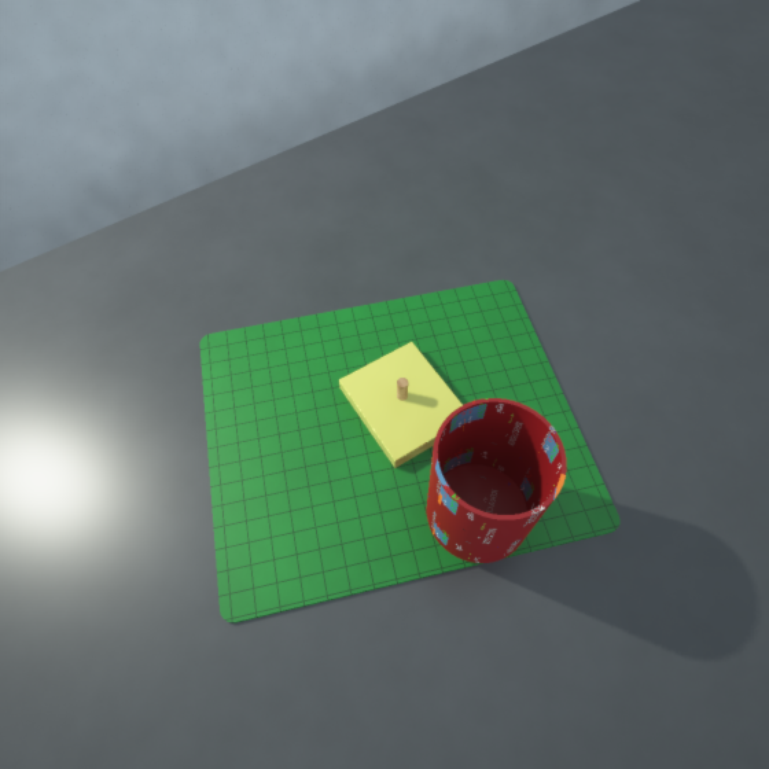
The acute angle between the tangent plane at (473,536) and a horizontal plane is 89 deg.
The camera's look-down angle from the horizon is 59 deg.
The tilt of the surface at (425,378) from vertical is 90 deg.
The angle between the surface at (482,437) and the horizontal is 89 deg.
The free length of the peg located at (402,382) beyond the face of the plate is 0.02m.
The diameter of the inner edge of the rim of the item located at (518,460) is 0.07m.
